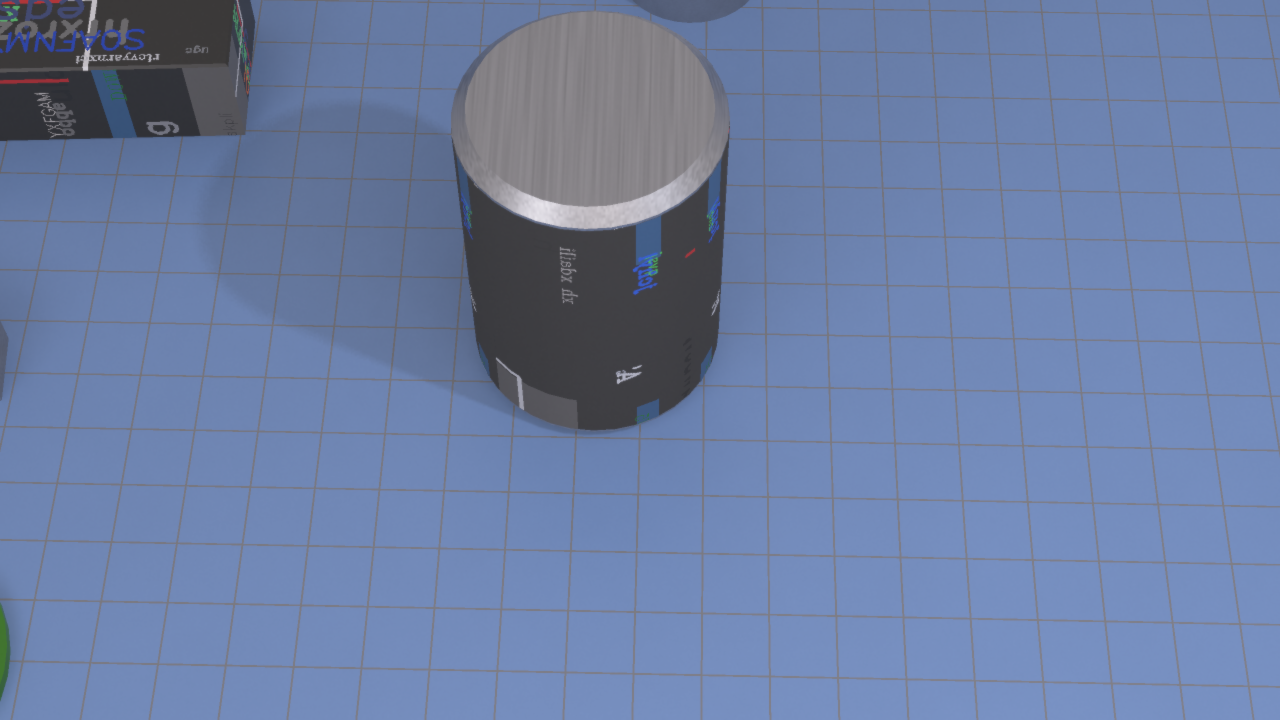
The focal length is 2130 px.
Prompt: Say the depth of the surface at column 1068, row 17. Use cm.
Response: 72.4

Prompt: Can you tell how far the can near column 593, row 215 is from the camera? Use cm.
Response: 54.5

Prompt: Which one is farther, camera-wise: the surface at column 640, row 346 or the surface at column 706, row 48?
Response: surface at column 706, row 48

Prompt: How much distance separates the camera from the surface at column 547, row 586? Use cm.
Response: 60.9

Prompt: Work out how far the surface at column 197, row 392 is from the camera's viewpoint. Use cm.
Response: 64.4

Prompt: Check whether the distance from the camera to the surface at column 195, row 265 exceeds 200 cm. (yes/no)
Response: no

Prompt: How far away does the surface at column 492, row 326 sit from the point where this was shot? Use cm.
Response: 60.9

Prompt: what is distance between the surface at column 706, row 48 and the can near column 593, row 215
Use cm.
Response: 18.8

